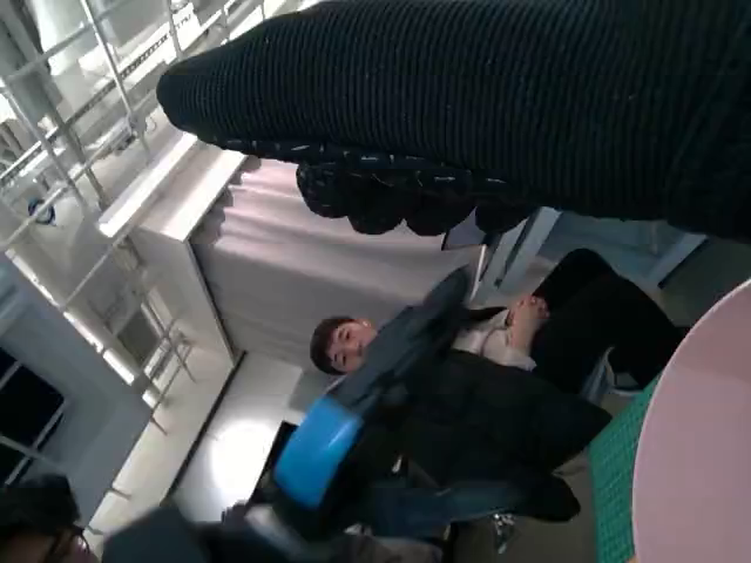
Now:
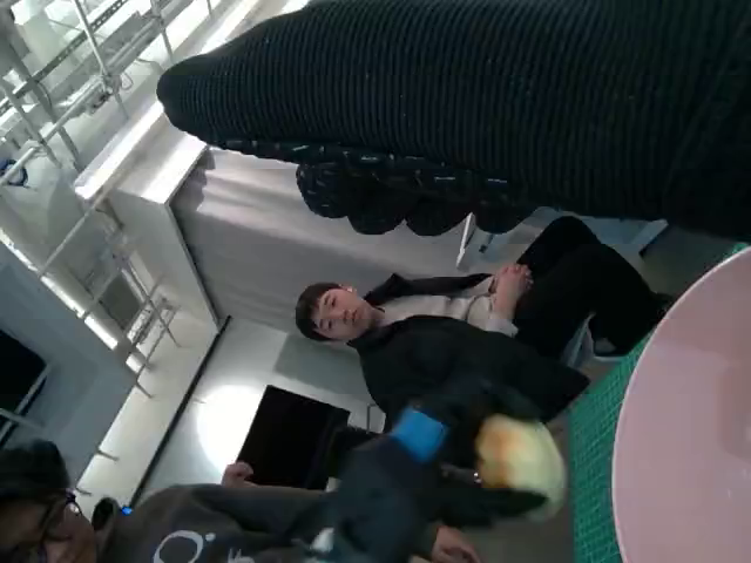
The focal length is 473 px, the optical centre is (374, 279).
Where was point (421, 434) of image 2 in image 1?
moved
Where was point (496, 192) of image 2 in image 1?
on the gripper
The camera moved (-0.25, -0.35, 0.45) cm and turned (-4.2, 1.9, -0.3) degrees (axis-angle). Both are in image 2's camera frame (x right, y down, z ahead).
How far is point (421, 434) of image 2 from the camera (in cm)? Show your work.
In image 1: it moved, so can't triangulate
Depth by eye ≈ 29.2 cm
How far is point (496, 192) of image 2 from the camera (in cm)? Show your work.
In image 1: it moves with the camera, so can't triangulate
Depth by eye ≈ 7.9 cm
